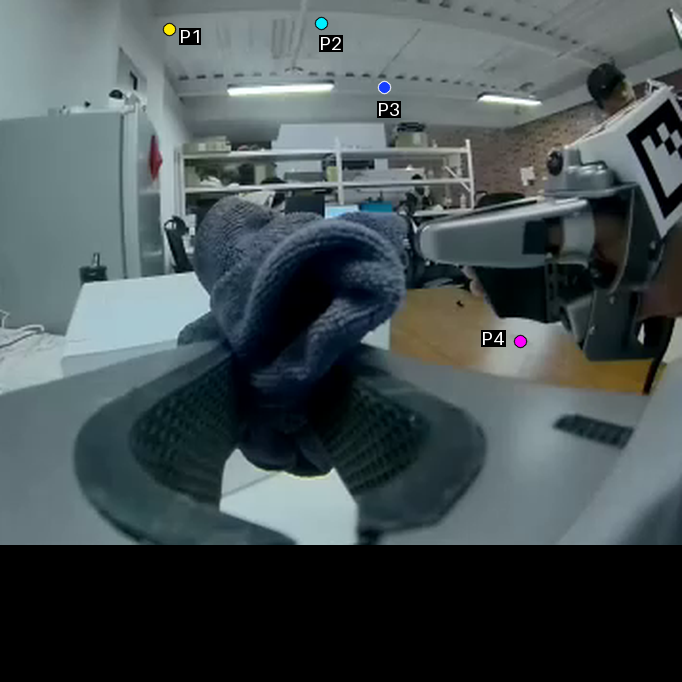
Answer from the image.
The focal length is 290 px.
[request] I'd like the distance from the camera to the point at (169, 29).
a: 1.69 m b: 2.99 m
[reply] a: 1.69 m
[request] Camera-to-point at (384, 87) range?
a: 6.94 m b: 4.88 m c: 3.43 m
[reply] c: 3.43 m
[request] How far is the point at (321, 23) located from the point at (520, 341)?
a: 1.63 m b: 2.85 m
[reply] b: 2.85 m
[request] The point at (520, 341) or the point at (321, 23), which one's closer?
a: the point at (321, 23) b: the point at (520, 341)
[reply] b: the point at (520, 341)
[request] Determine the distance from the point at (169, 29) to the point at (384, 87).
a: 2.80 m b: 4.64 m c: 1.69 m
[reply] a: 2.80 m
